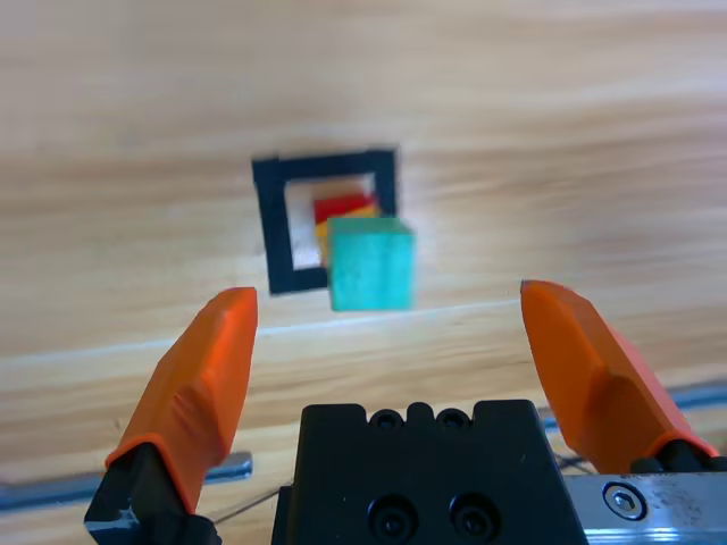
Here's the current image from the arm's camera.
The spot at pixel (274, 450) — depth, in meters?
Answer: Close to 0.388 meters.
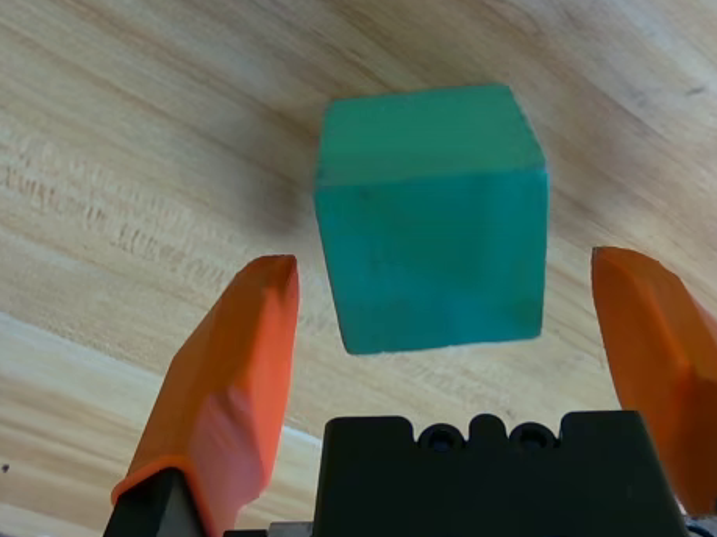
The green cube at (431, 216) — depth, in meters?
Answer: Close to 0.107 meters.
